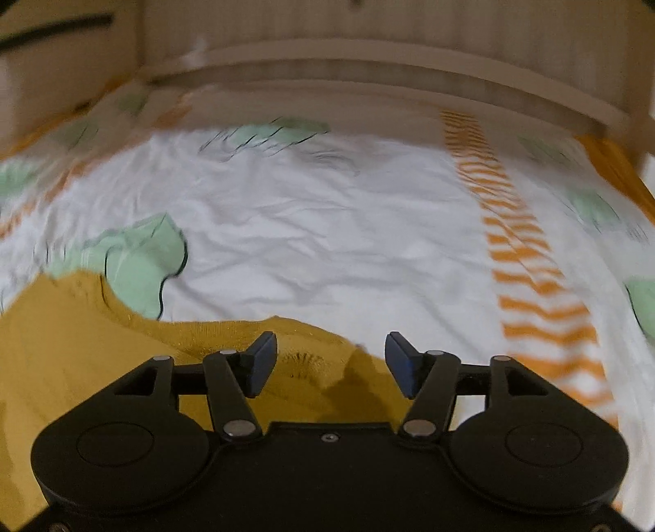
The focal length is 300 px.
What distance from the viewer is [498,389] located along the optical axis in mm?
68

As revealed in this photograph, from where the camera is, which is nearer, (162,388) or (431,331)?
(162,388)

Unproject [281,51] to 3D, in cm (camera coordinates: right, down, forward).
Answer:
(-15.3, -68.2, 78.2)

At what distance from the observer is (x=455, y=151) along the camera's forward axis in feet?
1.70

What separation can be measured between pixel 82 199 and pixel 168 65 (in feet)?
2.76

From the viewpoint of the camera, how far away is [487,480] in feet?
0.12

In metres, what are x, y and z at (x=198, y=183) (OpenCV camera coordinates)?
(-0.200, -0.128, 0.424)

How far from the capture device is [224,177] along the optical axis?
16.82 inches

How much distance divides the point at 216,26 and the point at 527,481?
1.27 m

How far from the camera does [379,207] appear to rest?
33.4cm

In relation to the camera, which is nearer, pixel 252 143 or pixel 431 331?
pixel 431 331

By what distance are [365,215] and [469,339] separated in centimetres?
17.9

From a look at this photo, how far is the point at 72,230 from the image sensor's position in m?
0.33

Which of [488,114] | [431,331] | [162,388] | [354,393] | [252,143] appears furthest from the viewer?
[488,114]

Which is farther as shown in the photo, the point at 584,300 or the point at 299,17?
the point at 299,17

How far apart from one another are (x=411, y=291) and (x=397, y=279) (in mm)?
17

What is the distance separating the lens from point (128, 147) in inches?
24.09

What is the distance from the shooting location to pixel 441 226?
296mm

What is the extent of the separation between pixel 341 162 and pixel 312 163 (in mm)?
46

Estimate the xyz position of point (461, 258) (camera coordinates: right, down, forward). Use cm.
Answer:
(11.8, -0.8, 25.8)

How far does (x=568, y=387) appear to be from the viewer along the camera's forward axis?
149mm

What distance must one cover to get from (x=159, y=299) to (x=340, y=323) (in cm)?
14.0

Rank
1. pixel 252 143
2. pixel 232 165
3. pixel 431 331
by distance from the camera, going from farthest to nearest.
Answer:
pixel 252 143 > pixel 232 165 > pixel 431 331
